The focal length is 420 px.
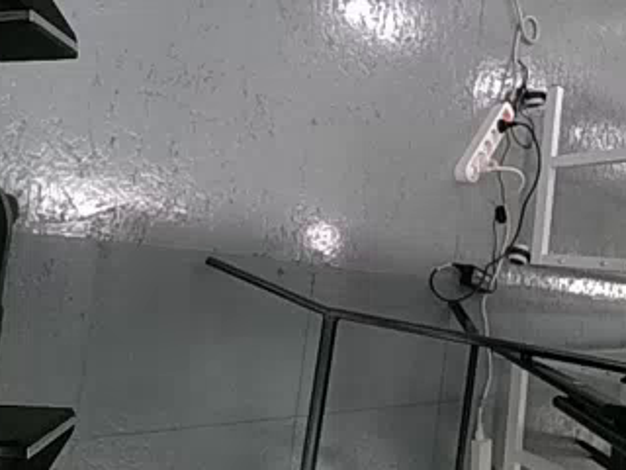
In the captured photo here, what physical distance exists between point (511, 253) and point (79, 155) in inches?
42.37

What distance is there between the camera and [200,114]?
0.712 m

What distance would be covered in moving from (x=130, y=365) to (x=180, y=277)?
0.159 metres

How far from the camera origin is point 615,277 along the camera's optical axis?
1.588 meters

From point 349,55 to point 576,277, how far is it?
1.089 meters

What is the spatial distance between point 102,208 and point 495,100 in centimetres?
103.2

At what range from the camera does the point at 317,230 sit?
0.851 metres

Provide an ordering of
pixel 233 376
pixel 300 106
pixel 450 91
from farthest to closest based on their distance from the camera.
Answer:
pixel 450 91
pixel 300 106
pixel 233 376

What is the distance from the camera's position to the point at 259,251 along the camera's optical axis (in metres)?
0.780

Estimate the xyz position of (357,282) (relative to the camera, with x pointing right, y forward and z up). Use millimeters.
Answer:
(92, 910, -102)

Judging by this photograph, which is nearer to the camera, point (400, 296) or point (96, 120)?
point (96, 120)

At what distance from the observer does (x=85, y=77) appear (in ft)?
2.009

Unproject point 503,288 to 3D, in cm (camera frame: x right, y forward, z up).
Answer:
(52.9, 120.3, -15.0)

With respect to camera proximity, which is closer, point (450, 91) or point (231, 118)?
point (231, 118)

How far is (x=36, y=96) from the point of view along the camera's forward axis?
1.901ft

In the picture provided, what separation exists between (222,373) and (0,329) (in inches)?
13.60

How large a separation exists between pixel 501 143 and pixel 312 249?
2.215 feet

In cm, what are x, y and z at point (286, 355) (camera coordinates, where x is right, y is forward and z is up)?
(-5.2, 81.8, -23.3)

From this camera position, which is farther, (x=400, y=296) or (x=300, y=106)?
(x=400, y=296)

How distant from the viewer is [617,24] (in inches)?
61.67

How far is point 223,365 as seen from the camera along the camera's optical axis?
745 mm

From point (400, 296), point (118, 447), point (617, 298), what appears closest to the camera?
point (118, 447)

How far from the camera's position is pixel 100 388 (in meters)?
0.633
